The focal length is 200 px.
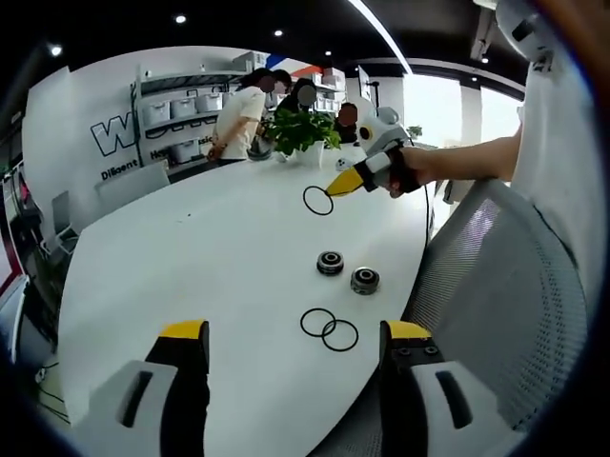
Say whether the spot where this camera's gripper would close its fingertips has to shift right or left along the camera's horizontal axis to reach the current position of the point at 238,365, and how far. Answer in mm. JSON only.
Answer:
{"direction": "left", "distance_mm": 73}

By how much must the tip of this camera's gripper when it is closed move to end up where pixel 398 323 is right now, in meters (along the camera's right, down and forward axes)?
(0.053, -0.006, -0.018)

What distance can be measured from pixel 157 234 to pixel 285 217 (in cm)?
36.2

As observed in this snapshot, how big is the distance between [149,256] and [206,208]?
0.845 ft

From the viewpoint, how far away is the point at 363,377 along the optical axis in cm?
16.3

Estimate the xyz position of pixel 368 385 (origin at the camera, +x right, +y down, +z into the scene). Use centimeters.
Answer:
(7.1, 16.2, 15.8)

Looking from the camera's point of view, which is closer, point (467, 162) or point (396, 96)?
point (467, 162)

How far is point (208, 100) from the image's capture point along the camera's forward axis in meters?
1.74

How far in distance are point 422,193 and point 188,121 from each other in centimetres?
250.8

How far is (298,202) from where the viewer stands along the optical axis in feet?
1.86

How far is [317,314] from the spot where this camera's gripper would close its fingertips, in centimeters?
13.8

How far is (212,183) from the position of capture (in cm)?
83.7

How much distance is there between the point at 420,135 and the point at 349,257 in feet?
16.32

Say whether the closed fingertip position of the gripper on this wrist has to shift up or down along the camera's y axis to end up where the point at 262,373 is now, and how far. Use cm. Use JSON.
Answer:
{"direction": "down", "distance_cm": 9.4}

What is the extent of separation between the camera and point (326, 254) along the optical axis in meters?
0.32

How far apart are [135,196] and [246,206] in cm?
87.9

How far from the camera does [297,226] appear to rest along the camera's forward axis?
0.45 meters

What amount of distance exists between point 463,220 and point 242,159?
1.35m

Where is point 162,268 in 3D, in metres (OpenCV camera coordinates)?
(-0.278, 0.074, 0.330)

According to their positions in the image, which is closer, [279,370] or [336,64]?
[279,370]

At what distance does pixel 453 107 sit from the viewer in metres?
3.28

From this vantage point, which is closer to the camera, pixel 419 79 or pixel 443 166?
pixel 443 166

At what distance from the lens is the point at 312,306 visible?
10.11 inches

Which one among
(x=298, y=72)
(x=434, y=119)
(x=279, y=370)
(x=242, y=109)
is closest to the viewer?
(x=279, y=370)

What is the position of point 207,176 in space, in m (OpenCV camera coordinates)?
(-0.510, -0.302, 0.981)

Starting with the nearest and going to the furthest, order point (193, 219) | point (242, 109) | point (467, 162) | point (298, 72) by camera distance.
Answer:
point (467, 162)
point (193, 219)
point (242, 109)
point (298, 72)

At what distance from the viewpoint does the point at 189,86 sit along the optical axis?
1.88m
